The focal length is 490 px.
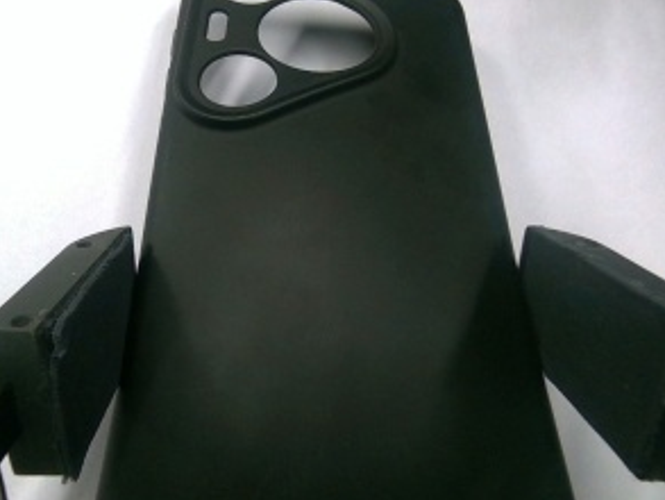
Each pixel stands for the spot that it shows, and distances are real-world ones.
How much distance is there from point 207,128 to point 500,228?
0.06 m

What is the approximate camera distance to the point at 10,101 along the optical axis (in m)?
0.12

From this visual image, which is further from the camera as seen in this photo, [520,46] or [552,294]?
[520,46]

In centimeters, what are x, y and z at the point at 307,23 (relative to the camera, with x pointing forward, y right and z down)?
(13.0, -0.7, -6.0)

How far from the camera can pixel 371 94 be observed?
109mm

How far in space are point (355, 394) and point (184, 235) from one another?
42 millimetres

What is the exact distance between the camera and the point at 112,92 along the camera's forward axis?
128 millimetres

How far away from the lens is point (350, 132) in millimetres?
103

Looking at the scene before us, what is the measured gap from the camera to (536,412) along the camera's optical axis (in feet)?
0.27

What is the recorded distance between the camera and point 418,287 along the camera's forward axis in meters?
0.09

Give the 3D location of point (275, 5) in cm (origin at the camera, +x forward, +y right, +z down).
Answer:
(12.2, -1.4, -6.1)

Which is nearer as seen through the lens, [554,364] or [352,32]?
[554,364]

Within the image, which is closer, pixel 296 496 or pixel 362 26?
pixel 296 496

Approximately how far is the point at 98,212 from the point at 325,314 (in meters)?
0.06

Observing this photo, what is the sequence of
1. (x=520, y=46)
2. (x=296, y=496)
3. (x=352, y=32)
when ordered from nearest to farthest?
(x=296, y=496)
(x=352, y=32)
(x=520, y=46)

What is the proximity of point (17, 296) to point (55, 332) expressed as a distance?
0.01m

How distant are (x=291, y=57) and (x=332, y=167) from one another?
4.1 centimetres

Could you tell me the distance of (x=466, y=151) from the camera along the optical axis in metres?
0.10

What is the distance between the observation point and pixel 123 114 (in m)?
0.13

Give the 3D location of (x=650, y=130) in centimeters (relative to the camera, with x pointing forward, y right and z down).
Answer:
(14.7, 8.7, -3.3)

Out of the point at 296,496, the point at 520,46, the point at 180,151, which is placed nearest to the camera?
the point at 296,496

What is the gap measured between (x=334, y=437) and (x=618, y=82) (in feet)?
0.45

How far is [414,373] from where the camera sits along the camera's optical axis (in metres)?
0.08
